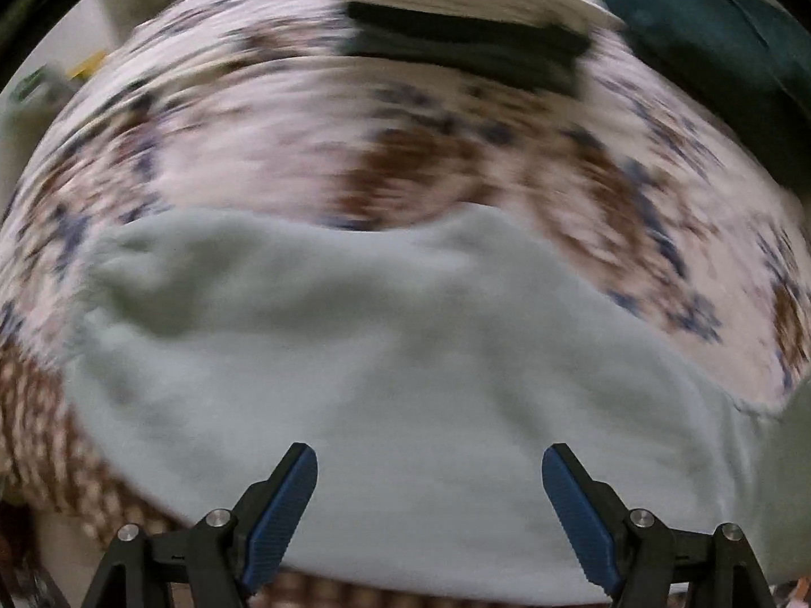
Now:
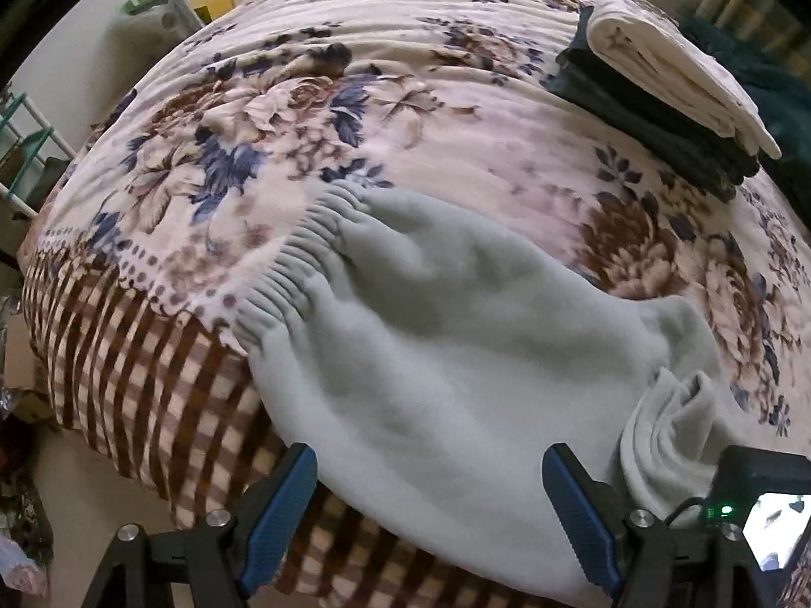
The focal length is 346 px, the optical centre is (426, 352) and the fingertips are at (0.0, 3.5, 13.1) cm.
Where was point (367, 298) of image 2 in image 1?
[132, 318]
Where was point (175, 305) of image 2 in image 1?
[50, 362]
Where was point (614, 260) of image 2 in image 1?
[382, 194]
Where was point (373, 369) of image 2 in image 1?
[133, 376]
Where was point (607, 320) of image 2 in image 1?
[347, 260]
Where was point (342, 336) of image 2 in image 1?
[104, 356]
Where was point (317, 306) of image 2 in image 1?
[87, 338]
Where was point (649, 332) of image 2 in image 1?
[428, 255]
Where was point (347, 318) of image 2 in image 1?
[108, 341]
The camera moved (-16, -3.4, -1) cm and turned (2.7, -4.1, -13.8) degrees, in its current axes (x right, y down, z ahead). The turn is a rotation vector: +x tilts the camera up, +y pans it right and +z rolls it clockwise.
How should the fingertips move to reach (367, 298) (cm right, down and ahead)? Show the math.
Same point in image 1: (132, 318)
Lens distortion: too large to triangulate
Estimated depth ~ 22.2 cm
Right of the camera = (x - centre x) * depth / focal length = (367 - 426) * 22.2 / 346 = -3.8 cm
Down from the camera = (y - centre y) * depth / focal length = (298 - 352) * 22.2 / 346 = -3.5 cm
Offset = (right, down, depth) - fingertips = (-3.8, -3.5, 22.2) - (0.0, 3.5, 13.1) = (-3.8, -7.0, 9.1) cm
Between the fingers? no
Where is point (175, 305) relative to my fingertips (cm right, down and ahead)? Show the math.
Same point in image 1: (50, 362)
Lens distortion: too large to triangulate
Estimated depth ~ 23.3 cm
Right of the camera ~ -21.1 cm
Down from the camera ~ -3.9 cm
Offset = (right, down, depth) - fingertips = (-21.1, -3.9, 23.3) - (0.0, 3.5, 13.1) = (-21.1, -7.4, 10.2) cm
Between the fingers? no
